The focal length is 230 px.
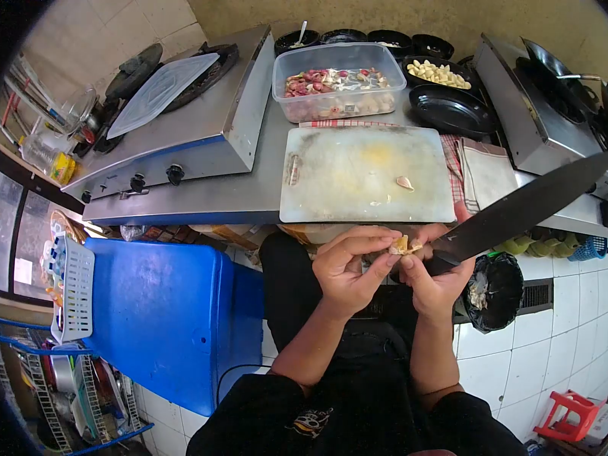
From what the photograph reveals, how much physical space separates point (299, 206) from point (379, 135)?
0.777ft

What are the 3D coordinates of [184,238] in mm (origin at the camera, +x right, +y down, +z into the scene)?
(-499, 38, 885)

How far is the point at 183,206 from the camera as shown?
0.549 m

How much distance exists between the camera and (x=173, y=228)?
31.03 inches

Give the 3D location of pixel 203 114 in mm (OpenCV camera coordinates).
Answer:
(-213, -235, 413)

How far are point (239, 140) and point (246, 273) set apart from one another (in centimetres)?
51.5

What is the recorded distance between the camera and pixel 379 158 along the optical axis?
449mm

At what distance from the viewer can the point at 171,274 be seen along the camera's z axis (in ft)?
2.030

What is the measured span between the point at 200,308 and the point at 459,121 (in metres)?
0.839

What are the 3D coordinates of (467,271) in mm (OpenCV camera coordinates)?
(178, 47, 207)

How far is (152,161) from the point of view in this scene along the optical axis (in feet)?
1.520

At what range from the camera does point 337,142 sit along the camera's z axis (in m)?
0.472

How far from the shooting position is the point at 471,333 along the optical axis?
846 mm

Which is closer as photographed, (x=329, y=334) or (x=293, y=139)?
(x=329, y=334)

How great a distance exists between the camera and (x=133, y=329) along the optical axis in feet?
1.893

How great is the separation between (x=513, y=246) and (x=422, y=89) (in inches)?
34.16

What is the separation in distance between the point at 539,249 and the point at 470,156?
892 mm

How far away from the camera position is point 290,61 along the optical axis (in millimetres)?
549

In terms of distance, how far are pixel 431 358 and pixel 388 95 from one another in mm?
543
